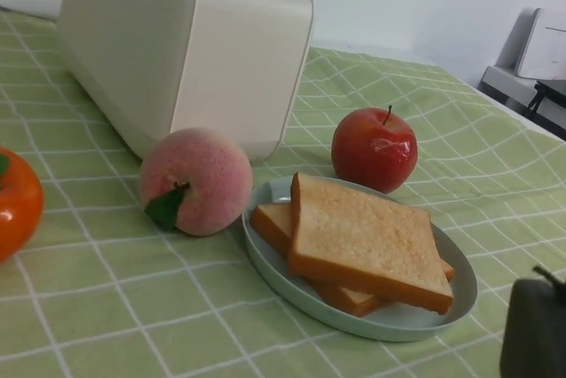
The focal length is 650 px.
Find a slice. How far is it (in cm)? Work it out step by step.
Location: (364, 248)
Edge pixels: (293, 223), (440, 261)
Size in the image = sqrt((440 - 293)^2 + (261 - 223)^2) = 152 px
Physical size ≈ 11.0 cm
Distance = focal length * physical size / size in the image = 650 * 11.0 / 152 = 47.0 cm
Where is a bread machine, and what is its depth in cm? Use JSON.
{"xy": [185, 16], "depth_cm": 44.3}
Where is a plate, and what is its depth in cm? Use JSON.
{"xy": [400, 322], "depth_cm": 43.3}
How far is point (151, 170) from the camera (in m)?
0.426
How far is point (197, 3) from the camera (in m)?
0.438
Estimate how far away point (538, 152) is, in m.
0.801
